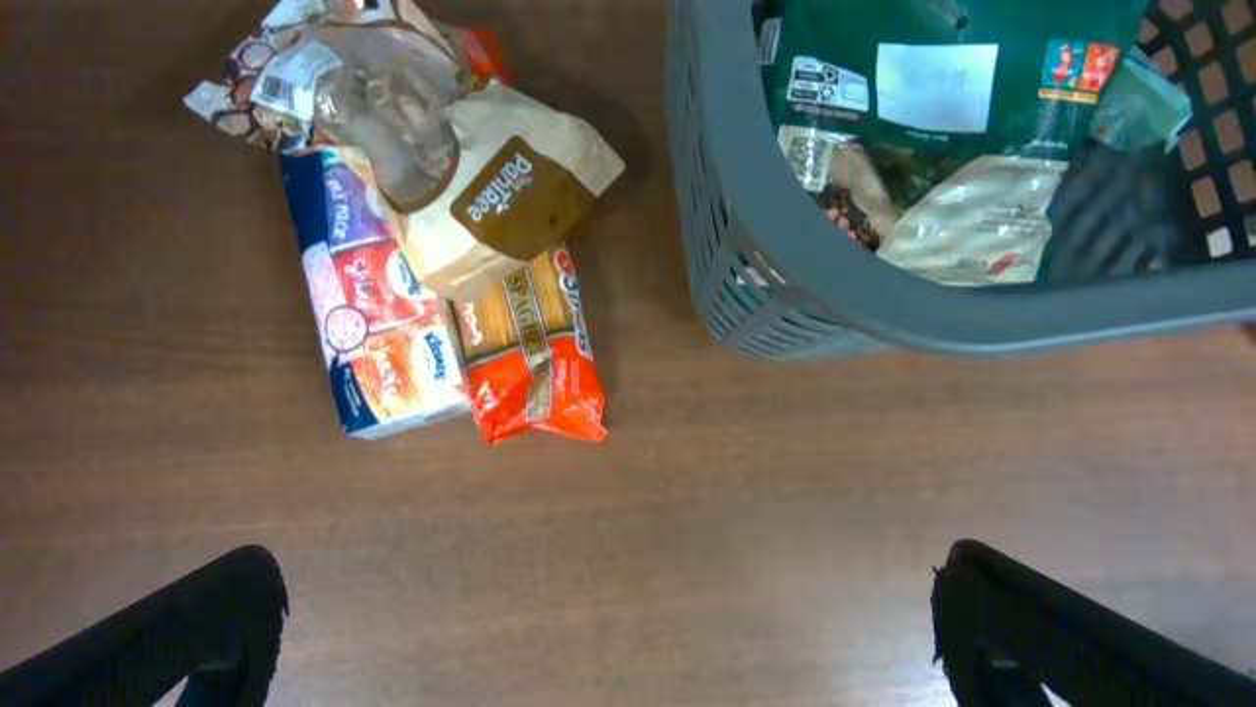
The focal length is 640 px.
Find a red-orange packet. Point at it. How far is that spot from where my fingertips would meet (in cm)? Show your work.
Where the fingertips would meet: pixel (624, 581), depth ≈ 9.5 cm
Red-orange packet: pixel (521, 325), depth ≈ 39.3 cm
Ahead = object depth - fingertip depth = 39.3 - 9.5 = 29.8 cm
Right of the fingertips ≈ -6.7 cm
Down from the fingertips ≈ -5.2 cm
Distance = √(ahead² + right² + down²) = √(29.8² + (-6.7)² + (-5.2)²) = 31.0 cm
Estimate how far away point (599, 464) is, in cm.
42.1
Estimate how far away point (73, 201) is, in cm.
42.8
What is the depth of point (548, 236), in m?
0.392
